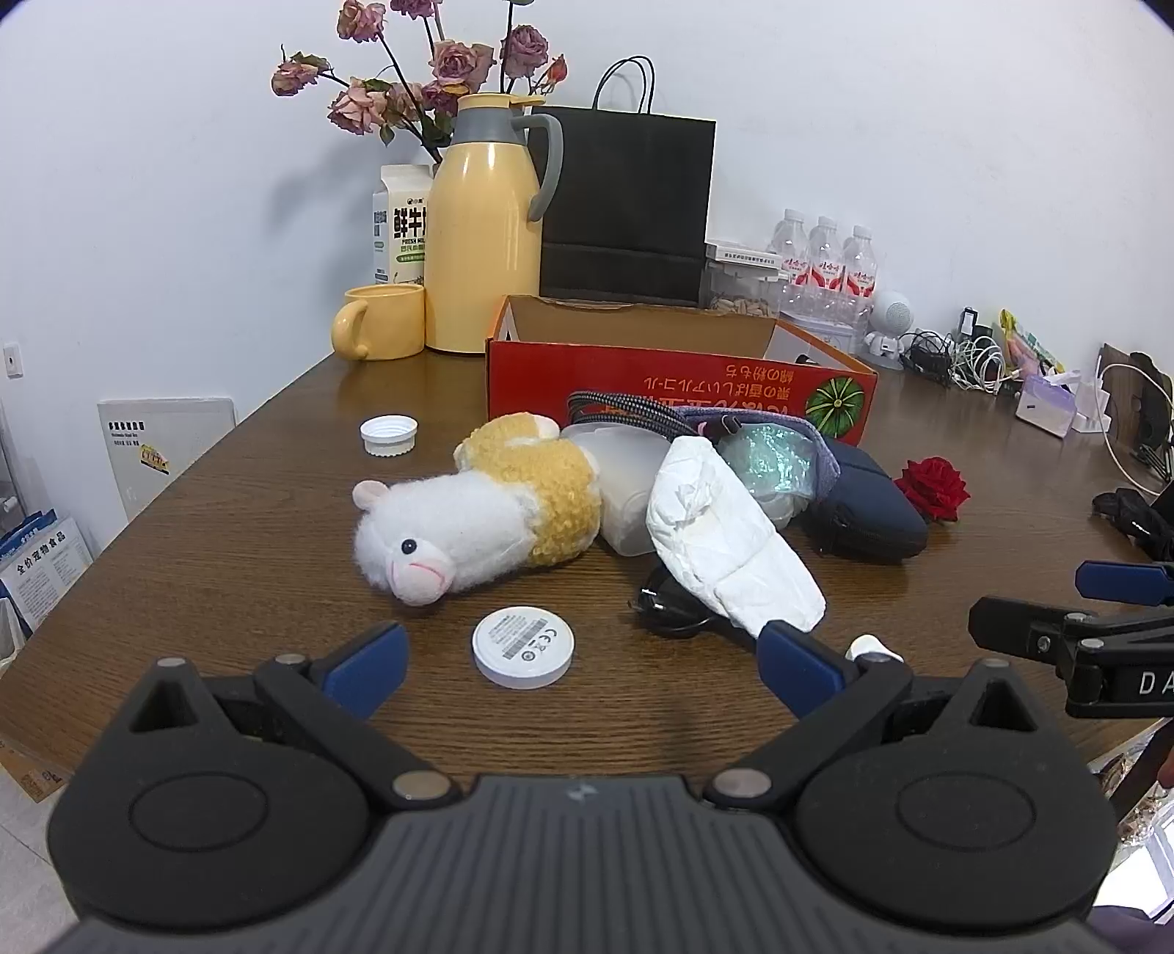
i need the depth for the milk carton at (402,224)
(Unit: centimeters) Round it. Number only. 60
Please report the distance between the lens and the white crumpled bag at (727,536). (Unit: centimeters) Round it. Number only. 25
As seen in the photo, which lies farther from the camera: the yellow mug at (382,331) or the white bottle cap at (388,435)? yellow mug
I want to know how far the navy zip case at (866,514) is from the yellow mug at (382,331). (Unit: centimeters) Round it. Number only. 51
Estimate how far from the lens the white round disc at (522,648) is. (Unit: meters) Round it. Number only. 0.21
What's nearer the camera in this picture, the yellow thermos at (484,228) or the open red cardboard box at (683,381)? open red cardboard box
